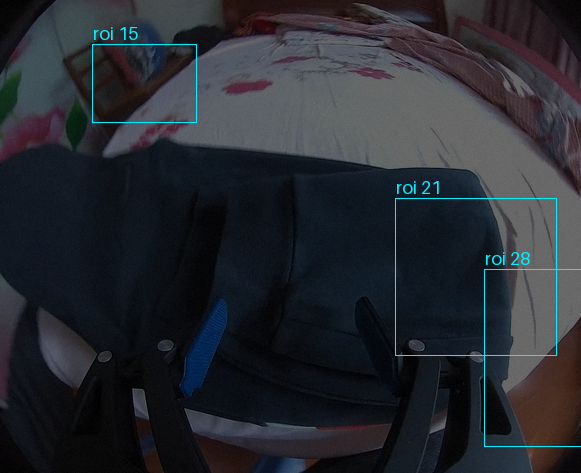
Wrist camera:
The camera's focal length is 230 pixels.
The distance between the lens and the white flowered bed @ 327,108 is 31.0 centimetres.
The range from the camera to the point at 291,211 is 15.4 centimetres.
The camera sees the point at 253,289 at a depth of 14.2 centimetres.
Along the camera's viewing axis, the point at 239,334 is 13.3 centimetres out.
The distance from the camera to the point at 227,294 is 13.9 centimetres.
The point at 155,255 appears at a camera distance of 18.6 centimetres.
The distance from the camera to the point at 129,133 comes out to 34.4 centimetres.
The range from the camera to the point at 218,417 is 12.2 centimetres.
